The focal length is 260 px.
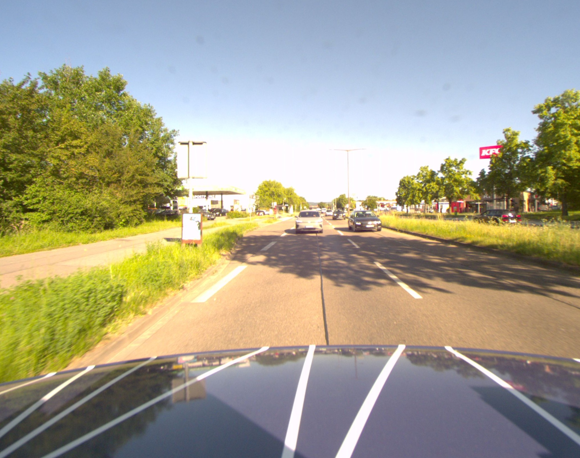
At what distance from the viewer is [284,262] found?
875 cm

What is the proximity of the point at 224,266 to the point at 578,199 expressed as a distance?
70082mm

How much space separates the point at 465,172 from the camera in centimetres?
4619

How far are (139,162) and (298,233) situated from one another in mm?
12134

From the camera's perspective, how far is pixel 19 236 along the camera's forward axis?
38.5 ft

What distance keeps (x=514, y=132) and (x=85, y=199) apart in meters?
47.1

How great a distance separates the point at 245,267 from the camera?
832 cm

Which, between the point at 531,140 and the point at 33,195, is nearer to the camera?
the point at 33,195

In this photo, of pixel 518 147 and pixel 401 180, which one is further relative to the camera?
pixel 401 180

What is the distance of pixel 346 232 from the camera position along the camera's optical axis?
61.6ft

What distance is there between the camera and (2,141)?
1178 cm

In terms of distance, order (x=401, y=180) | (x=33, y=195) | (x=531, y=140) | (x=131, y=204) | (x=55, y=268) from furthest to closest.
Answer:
(x=401, y=180) → (x=531, y=140) → (x=131, y=204) → (x=33, y=195) → (x=55, y=268)

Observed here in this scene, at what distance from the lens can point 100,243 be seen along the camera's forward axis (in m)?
12.8

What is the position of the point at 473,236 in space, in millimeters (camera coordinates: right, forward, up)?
(8097, 10961, -316)

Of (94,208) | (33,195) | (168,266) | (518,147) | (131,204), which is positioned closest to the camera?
(168,266)

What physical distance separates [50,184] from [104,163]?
627cm

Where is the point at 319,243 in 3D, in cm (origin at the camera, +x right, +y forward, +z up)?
(153, 1307, -70)

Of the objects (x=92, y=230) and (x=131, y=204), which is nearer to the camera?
(x=92, y=230)

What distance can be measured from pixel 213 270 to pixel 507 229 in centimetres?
1199

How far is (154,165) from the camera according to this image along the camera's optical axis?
832 inches

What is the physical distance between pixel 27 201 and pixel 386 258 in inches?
613

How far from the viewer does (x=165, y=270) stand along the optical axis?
601 centimetres

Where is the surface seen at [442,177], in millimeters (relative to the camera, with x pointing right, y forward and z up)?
(30138, 48737, 10144)
